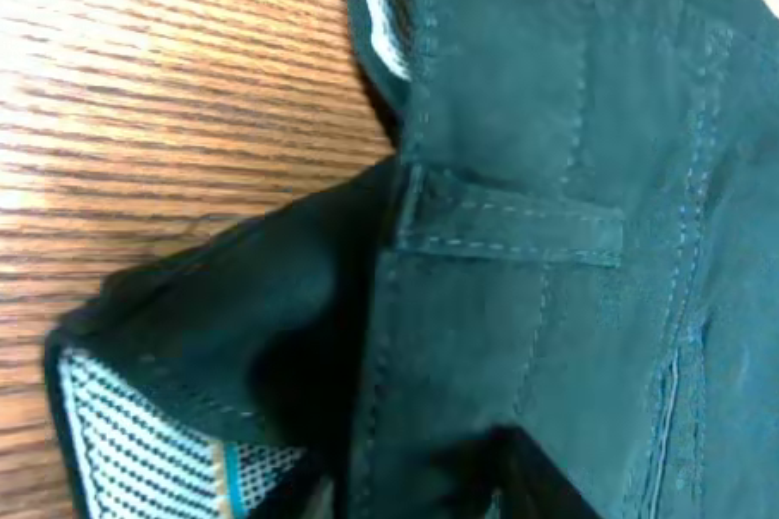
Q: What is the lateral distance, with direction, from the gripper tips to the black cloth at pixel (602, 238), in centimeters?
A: About 4.0 cm to the right.
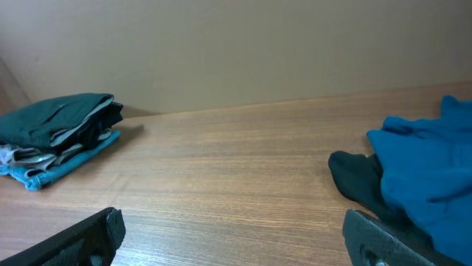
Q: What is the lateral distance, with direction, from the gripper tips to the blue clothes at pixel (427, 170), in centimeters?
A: About 24.4 cm to the right.
